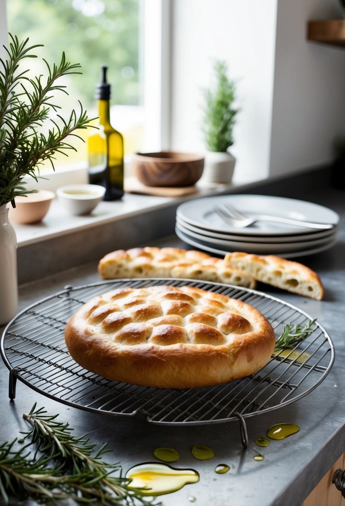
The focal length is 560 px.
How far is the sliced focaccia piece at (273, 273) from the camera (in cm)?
124.2
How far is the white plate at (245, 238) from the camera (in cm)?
137.8
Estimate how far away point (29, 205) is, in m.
1.37
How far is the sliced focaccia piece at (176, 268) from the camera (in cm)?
127.2
